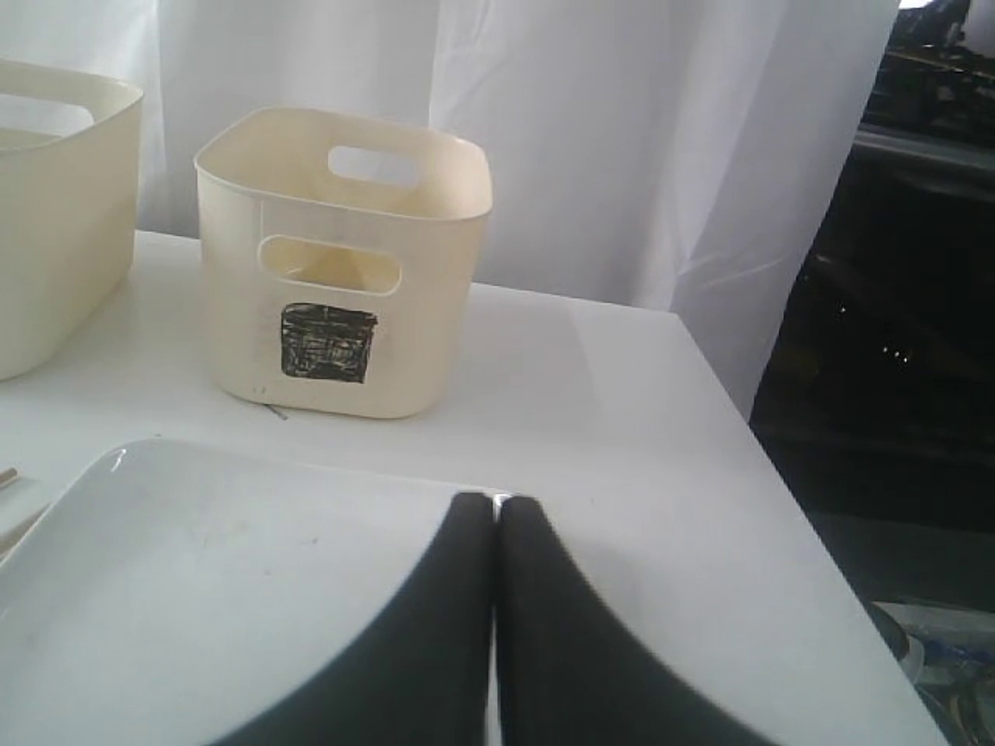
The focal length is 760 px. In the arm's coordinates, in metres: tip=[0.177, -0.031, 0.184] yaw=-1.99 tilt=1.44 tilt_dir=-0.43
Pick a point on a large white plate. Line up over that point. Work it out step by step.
Large white plate: pixel (188, 591)
Where the gripper would land: below the picture
Error right in the picture ≈ -0.116 m
Error up in the picture ≈ 0.182 m
Picture right, in the arm's axes = (cos(yaw), sin(yaw)) = (cos(-1.99), sin(-1.99)) = (-0.407, -0.913)
Picture up, in the arm's axes = (-sin(yaw), cos(yaw)) = (0.913, -0.407)
Move = error right · picture right + error up · picture up = -0.116 · (-0.407, -0.913) + 0.182 · (0.913, -0.407) = (0.213, 0.032) m
Goal = tip + move = (0.177, -0.031) + (0.213, 0.032) = (0.390, 0.001) m
Distance to move = √(0.213² + 0.032²) = 0.215 m
Lined up before moving (within 0.02 m)? 0.215 ≥ 0.02, so no
